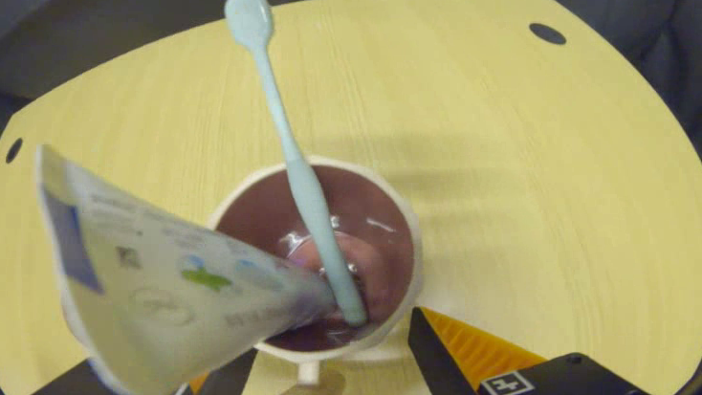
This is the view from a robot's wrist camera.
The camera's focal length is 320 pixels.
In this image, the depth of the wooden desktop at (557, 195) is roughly 22.1 centimetres.
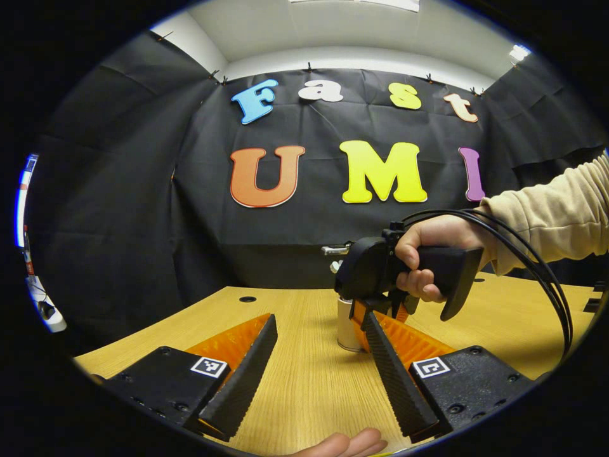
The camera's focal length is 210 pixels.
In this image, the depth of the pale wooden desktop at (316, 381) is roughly 18.9 centimetres.
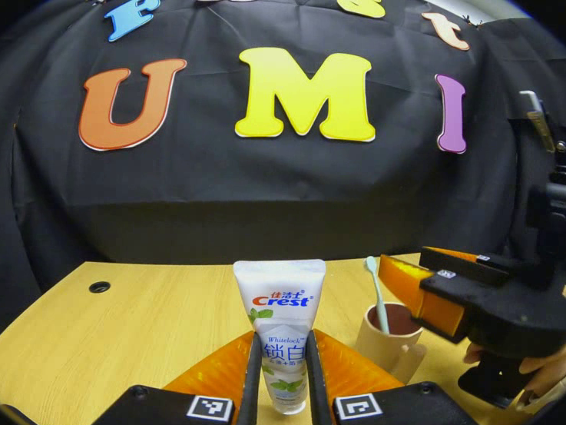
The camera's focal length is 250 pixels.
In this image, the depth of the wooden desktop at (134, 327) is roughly 29.9 centimetres.
